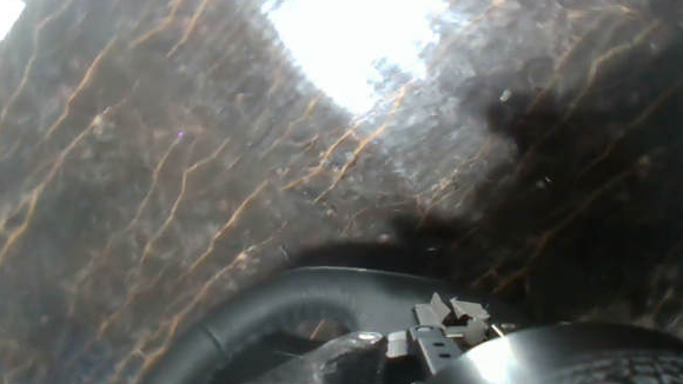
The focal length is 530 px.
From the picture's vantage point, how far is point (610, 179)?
36.3cm

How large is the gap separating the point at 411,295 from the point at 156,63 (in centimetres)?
24.6

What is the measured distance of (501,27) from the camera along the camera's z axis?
0.349 meters

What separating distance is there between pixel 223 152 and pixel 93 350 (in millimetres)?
212

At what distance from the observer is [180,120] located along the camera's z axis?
0.396 metres

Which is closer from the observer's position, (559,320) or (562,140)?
(562,140)

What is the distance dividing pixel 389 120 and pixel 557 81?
0.114 metres

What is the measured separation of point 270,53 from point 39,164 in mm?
204

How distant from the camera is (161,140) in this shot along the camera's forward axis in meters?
0.402

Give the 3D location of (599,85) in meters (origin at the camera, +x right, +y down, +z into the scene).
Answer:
(0.170, -0.070, 0.349)

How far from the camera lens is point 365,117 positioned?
37.6cm

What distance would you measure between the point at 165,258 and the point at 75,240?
0.244 ft

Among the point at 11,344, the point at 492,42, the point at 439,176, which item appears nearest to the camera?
the point at 492,42

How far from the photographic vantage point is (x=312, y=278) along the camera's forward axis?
310 mm

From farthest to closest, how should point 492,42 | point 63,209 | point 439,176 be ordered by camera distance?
1. point 63,209
2. point 439,176
3. point 492,42

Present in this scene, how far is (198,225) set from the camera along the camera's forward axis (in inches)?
16.36

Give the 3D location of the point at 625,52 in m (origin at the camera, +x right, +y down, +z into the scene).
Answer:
(0.183, -0.090, 0.341)

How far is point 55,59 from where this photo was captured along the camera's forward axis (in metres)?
0.399

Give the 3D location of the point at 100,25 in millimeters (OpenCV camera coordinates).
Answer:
(-172, -119, 388)

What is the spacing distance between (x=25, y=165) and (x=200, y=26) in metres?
0.181

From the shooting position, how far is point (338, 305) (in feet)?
0.997

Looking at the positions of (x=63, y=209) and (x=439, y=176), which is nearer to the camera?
(x=439, y=176)
